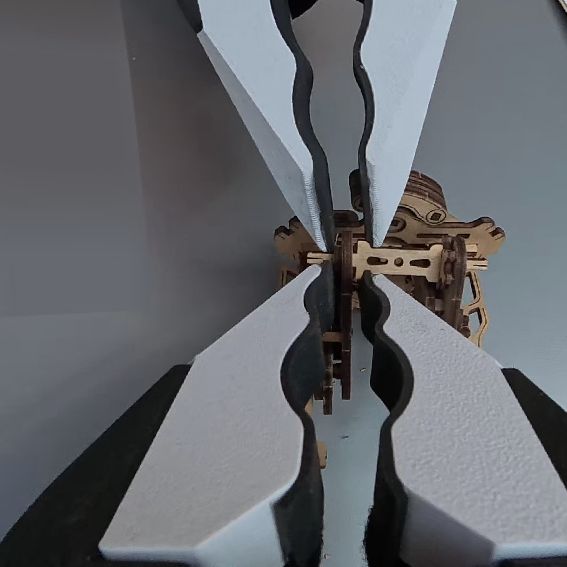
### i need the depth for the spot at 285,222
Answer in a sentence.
I'd estimate 8.9 in.

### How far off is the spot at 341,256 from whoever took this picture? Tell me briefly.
5.7 in or so.

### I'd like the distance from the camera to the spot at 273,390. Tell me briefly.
Roughly 3.5 in from the viewpoint.

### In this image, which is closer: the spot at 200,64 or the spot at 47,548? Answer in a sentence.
It looks like the spot at 47,548 is nearer.

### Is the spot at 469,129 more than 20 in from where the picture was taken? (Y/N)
N

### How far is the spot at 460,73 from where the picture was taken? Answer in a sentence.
That's 10.3 in.

